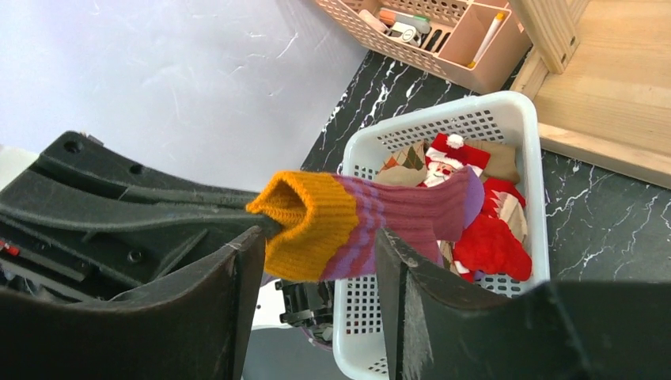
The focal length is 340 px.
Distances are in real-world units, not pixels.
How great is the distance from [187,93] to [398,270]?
581 mm

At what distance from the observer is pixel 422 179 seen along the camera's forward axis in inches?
18.32

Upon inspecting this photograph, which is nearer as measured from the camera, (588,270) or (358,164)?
(588,270)

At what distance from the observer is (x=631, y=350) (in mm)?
30

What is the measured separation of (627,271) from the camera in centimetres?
36.6

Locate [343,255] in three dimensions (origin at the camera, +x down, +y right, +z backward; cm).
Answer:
(3.2, 0.4, -18.0)

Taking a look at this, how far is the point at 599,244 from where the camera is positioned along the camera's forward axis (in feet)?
1.270

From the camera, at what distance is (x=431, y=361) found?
6.3 centimetres

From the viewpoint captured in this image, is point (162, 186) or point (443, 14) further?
point (443, 14)

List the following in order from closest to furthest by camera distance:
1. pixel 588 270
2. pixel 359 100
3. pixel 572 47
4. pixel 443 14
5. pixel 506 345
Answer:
1. pixel 506 345
2. pixel 588 270
3. pixel 572 47
4. pixel 443 14
5. pixel 359 100

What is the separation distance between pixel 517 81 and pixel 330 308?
0.391 m

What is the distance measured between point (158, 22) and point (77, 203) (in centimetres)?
44.6

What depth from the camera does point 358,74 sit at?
0.696m

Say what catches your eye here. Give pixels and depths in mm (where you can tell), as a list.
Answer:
- white plastic mesh basket (444,119)
- maroon-purple knitted sock (411,210): 217 mm

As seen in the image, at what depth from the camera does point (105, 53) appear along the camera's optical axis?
1.583ft

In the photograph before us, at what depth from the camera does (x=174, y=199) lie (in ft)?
0.560

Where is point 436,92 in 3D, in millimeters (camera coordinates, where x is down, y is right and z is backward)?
(-169, 167, -569)

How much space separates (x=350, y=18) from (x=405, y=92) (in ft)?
0.512
